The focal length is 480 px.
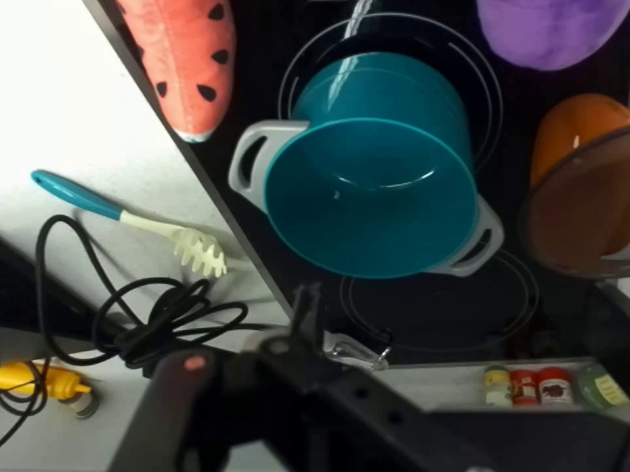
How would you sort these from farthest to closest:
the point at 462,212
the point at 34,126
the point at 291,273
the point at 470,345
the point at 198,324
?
the point at 198,324 > the point at 470,345 > the point at 291,273 > the point at 34,126 > the point at 462,212

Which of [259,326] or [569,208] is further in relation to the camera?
[259,326]

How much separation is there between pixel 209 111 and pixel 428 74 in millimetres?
119

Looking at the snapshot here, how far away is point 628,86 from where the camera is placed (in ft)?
0.857

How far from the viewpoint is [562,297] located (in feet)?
1.330

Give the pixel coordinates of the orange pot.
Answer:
(576, 124)

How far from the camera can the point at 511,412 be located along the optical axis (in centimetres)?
9.3

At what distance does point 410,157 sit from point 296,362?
0.755 feet

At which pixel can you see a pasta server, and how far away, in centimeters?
[140, 221], 41.4 centimeters

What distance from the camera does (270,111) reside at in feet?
1.040

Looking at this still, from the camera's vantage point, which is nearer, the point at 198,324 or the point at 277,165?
the point at 277,165

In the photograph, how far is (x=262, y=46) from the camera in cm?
28.5

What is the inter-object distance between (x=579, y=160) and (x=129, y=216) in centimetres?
34.0

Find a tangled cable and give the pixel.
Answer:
(157, 337)

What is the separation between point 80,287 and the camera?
524 mm

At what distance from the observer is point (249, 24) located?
0.276m

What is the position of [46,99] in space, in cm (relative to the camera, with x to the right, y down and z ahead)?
(-18.2, -9.3, 34.7)

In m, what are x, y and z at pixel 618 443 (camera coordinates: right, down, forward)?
(0.053, 0.036, 0.080)

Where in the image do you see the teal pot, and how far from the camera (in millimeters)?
(388, 99), 222 millimeters

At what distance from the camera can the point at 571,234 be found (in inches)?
9.43

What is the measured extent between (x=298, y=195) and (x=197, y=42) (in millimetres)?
103
